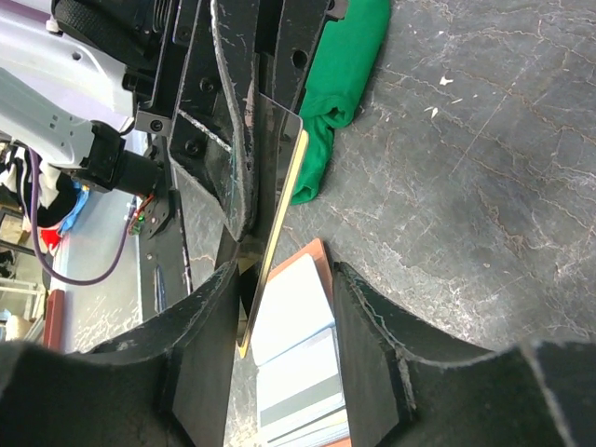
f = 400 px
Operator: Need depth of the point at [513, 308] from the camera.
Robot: Roughly 22.6 centimeters.
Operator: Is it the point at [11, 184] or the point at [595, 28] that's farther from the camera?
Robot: The point at [11, 184], by depth.
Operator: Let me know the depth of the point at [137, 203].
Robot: It's about 68.6 centimeters away.
